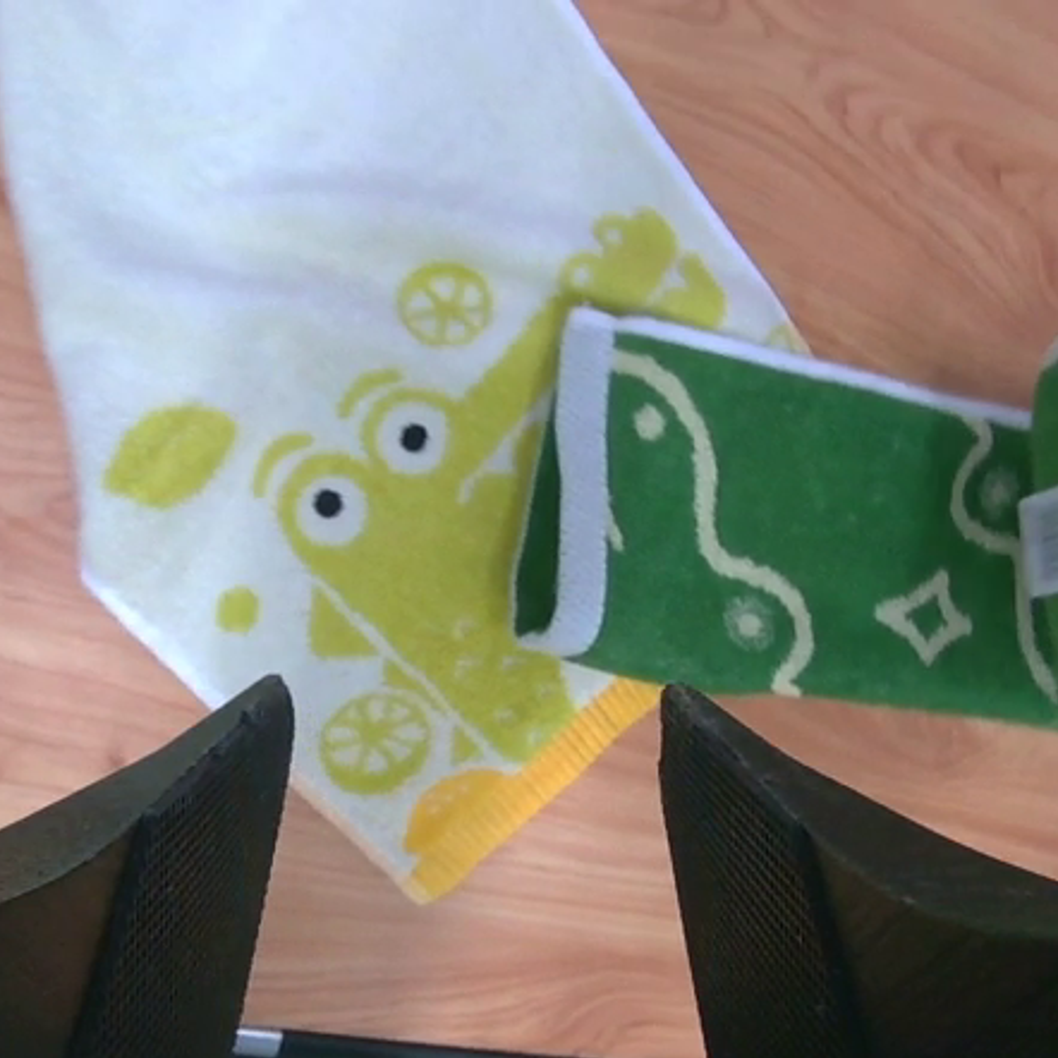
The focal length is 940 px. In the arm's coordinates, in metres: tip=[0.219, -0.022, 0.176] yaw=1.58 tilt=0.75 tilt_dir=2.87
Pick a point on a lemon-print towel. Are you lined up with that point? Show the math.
Lemon-print towel: at (317, 228)
Going straight down, the gripper lands at: (350, 568)
Gap right in the picture ~ -0.009 m
Gap up in the picture ~ 0.106 m
Picture right, in the arm's axes = (cos(yaw), sin(yaw)) = (cos(1.58), sin(1.58)) = (-0.009, 1.000)
Picture up, in the arm's axes = (-sin(yaw), cos(yaw)) = (-1.000, -0.009)
Move = gap right * picture right + gap up * picture up = -0.009 * (-0.009, 1.000) + 0.106 * (-1.000, -0.009) = (-0.106, -0.010) m
Goal = tip + move = (0.219, -0.022) + (-0.106, -0.010) = (0.113, -0.032) m
Distance to move = sqrt((-0.106)**2 + (-0.010)**2) = 0.106 m
Lined up (within 0.02 m)? 0.106 >= 0.02, so no
